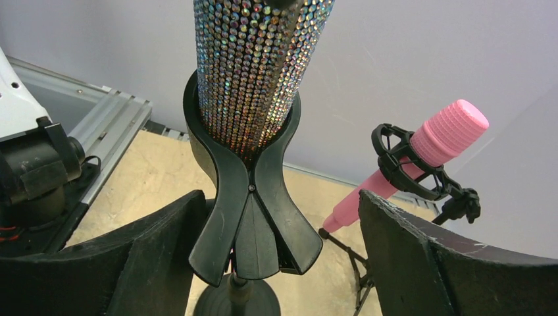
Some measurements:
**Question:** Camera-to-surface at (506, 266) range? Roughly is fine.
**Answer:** 6 centimeters

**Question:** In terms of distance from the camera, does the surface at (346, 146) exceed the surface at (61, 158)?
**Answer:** Yes

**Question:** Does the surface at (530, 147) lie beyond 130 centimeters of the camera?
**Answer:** No

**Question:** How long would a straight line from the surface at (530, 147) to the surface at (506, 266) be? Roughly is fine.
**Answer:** 68 centimeters

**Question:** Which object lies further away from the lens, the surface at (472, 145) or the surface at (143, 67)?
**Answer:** The surface at (472, 145)

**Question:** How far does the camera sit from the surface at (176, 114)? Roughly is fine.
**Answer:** 62 centimeters

